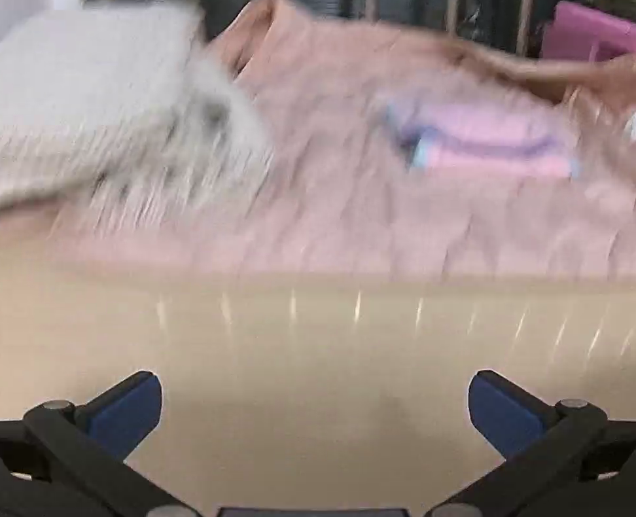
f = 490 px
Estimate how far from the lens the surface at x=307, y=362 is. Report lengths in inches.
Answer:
The camera sees the surface at x=307, y=362 at a depth of 9.0 in.
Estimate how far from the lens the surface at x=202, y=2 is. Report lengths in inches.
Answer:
The camera sees the surface at x=202, y=2 at a depth of 25.2 in.
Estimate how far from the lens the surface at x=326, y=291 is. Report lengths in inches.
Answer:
The camera sees the surface at x=326, y=291 at a depth of 10.7 in.
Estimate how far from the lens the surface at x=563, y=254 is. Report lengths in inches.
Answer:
The camera sees the surface at x=563, y=254 at a depth of 11.4 in.
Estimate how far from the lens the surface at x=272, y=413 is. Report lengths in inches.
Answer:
The camera sees the surface at x=272, y=413 at a depth of 8.0 in.
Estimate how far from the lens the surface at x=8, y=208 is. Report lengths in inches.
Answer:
The camera sees the surface at x=8, y=208 at a depth of 12.7 in.
